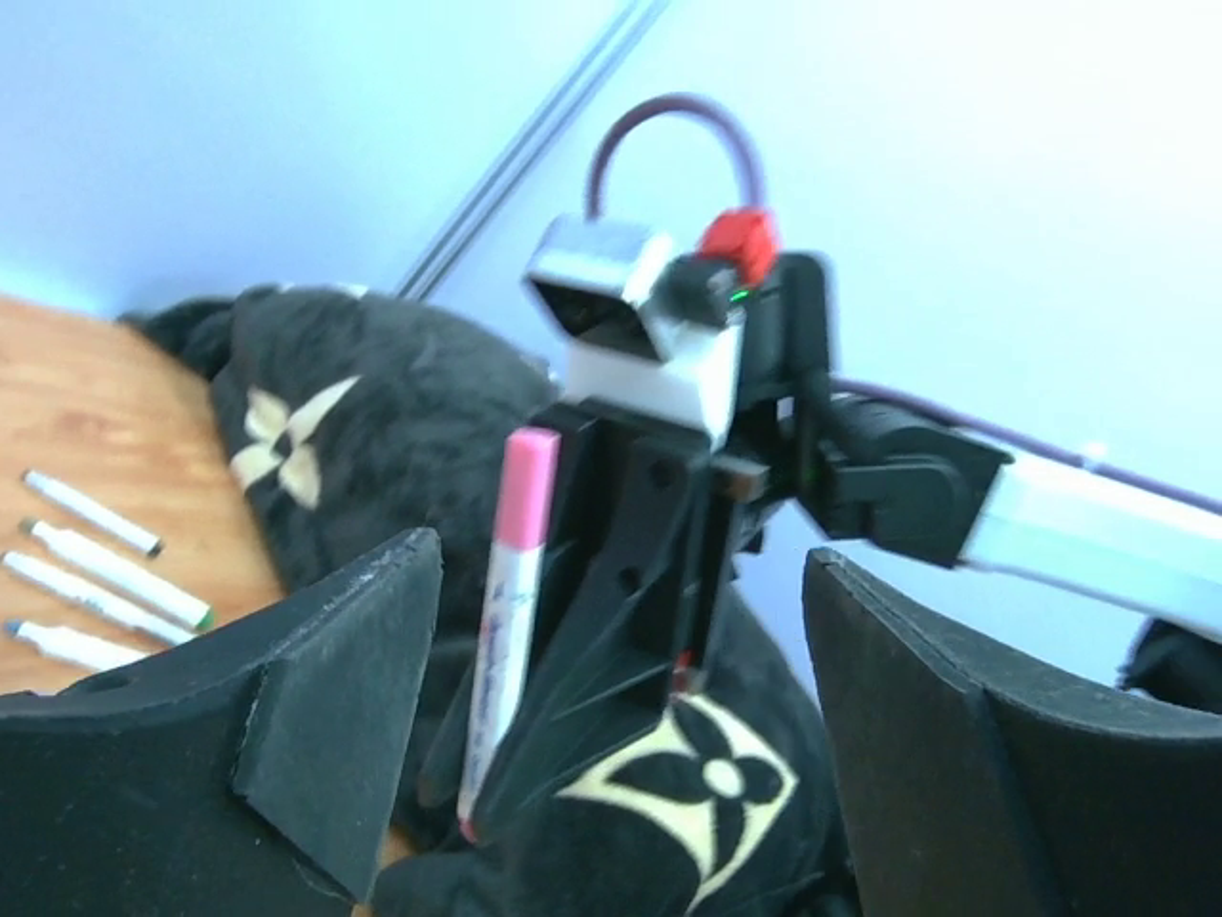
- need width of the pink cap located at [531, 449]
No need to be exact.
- 13 millimetres
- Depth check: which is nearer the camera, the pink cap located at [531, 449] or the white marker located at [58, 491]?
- the pink cap
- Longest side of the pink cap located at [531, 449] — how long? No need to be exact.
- 32 millimetres
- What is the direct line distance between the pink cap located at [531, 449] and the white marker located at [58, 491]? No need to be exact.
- 403 millimetres
